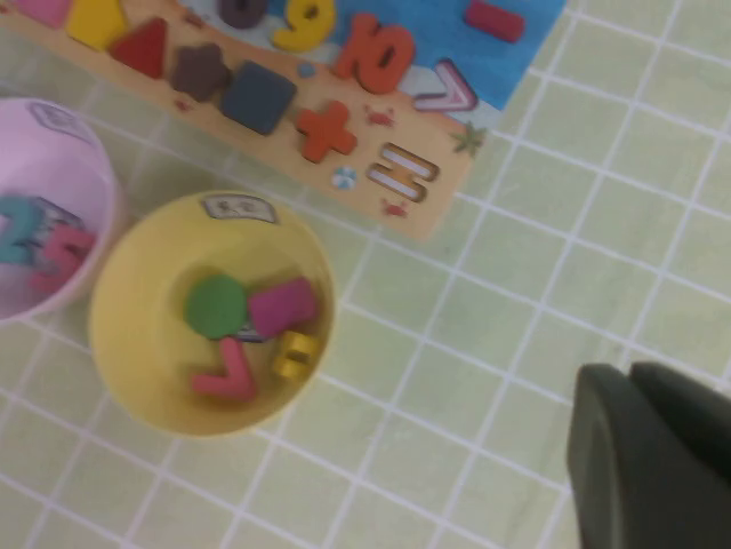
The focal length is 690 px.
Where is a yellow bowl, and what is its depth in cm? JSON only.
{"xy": [127, 332], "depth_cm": 36.0}
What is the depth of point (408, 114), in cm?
39.4
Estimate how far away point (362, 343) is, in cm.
37.7
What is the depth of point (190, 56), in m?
0.411
